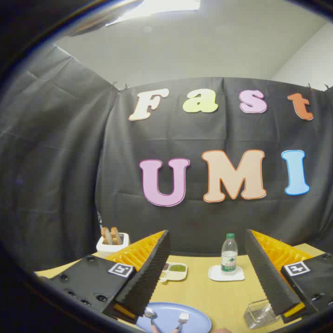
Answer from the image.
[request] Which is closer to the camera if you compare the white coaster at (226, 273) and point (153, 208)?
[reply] white coaster at (226, 273)
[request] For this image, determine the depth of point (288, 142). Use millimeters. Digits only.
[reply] 689
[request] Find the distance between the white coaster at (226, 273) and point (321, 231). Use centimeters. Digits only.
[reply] 69.2
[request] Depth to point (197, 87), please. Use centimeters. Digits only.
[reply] 102.2
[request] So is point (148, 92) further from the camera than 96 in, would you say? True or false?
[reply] false
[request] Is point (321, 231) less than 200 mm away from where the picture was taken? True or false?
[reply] false
